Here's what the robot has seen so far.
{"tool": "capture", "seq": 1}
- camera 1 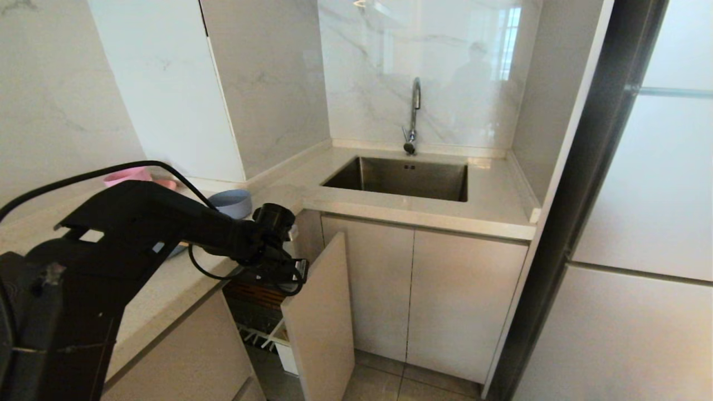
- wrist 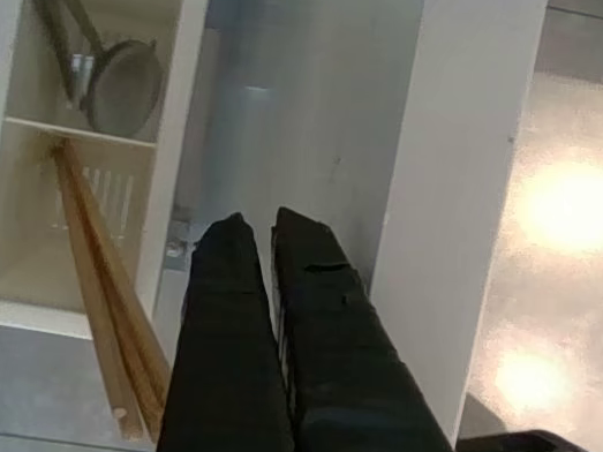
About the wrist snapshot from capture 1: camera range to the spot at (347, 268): 12.4 centimetres
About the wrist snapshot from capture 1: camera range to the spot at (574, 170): 91.2 centimetres
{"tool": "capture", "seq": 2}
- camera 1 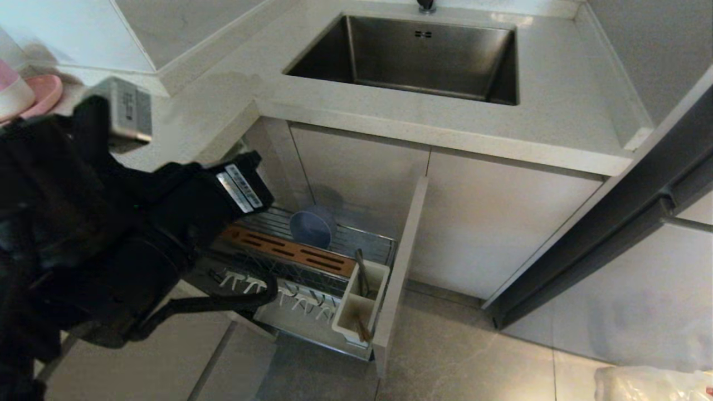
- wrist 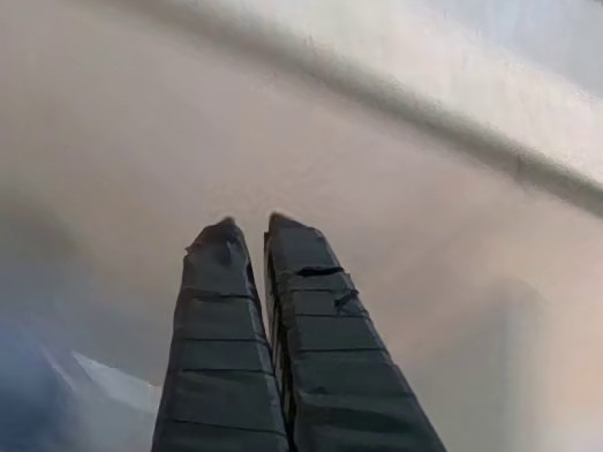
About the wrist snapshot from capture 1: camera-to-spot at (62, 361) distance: 79.4 centimetres
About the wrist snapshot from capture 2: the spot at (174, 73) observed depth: 38.5 centimetres
